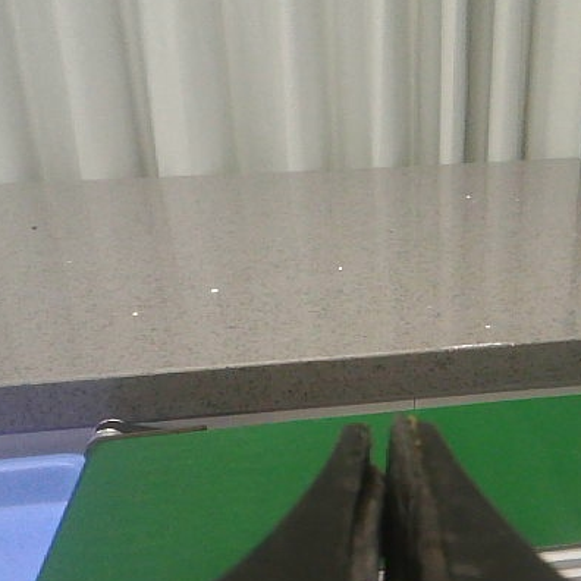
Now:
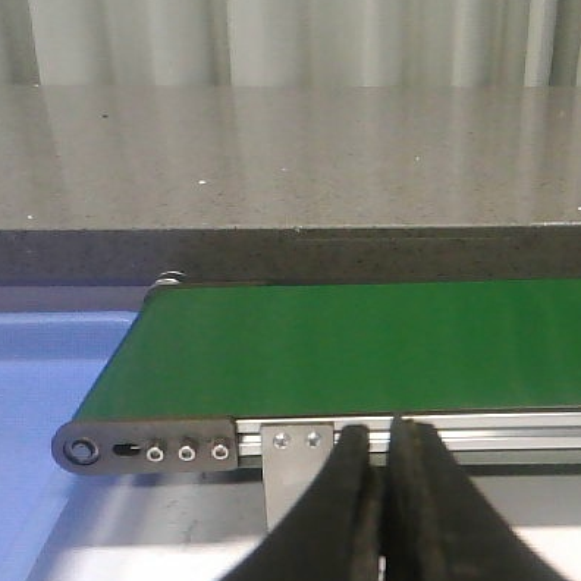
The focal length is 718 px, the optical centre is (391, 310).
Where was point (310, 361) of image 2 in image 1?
[246, 520]
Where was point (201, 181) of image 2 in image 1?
[134, 312]
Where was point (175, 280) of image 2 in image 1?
[114, 430]
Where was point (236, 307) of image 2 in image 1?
[175, 459]
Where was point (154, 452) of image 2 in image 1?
out of view
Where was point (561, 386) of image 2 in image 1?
hidden
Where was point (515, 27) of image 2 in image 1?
[428, 112]
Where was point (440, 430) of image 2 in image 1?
out of view
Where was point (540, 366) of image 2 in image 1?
hidden
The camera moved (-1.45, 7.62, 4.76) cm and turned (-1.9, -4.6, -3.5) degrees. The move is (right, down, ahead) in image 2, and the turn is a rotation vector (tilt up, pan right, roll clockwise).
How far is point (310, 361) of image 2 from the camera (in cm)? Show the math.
Match in image 1: (246, 520)
Lens distortion: small
With the camera's turn undone = (246, 520) rotated by (1.9, 4.6, 3.5) degrees = (295, 485)
Shift in y = 485 − 361 = 124 px
Pixels from centre = 485 − 310 = 175 px
Depth = (focal length × move down − pixels from centre × move ahead) ÷ shift = (718 × 7.62 − 175 × 4.76) ÷ 124 = (5471.16 − 833) ÷ 124 = 4638.16 ÷ 124 = 37.4 cm
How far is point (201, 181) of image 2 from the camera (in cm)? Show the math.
Match in image 1: (134, 312)
Lens distortion: small
With the camera's turn undone = (134, 312) rotated by (1.9, 4.6, 3.5) degrees = (198, 275)
Shift in y = 275 − 181 = 94 px
Pixels from centre = 275 − 310 = -35 px
Depth = (focal length × move down − pixels from centre × move ahead) ÷ shift = (718 × 7.62 − (-35) × 4.76) ÷ 94 = (5471.16 − (-166.6)) ÷ 94 = 5637.76 ÷ 94 = 60.0 cm
